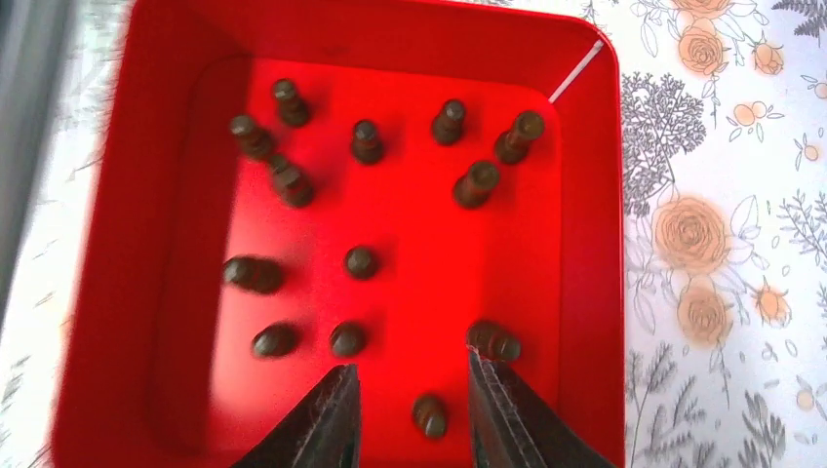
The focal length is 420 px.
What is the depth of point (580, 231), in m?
0.184
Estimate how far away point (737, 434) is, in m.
0.202
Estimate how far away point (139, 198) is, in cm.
16.4
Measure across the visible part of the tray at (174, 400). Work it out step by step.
Actual span ~ 18.5 cm
Opposite edges: (89, 234), (619, 234)
Span in the image = 619 - 89 = 530 px
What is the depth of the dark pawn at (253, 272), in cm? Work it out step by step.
Actual span ~ 1.3 cm
Opposite edges: (249, 289), (257, 257)
Span in the image = sqrt((257 - 249)**2 + (289 - 257)**2) = 33 px
Depth = focal length * actual span / span in the image = 420 * 1.3 / 33 = 16.5 cm
